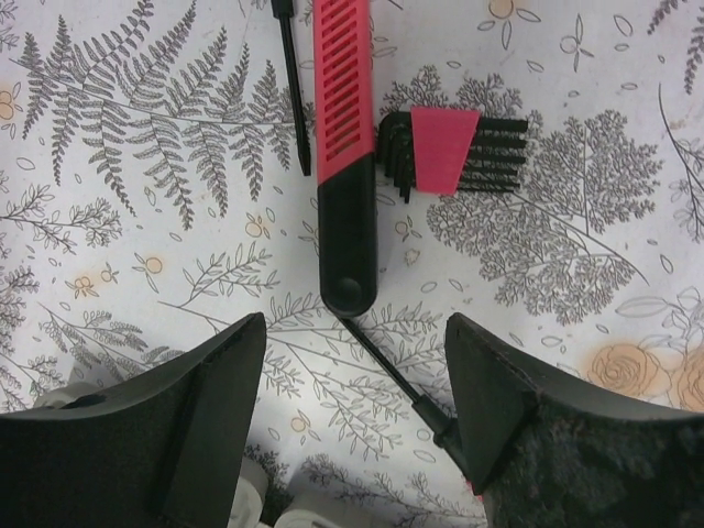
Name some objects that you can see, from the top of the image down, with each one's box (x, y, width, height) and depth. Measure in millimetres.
black screwdriver: [272, 0, 39, 176], 189 mm
black screwdriver: [338, 318, 130, 157], 193 mm

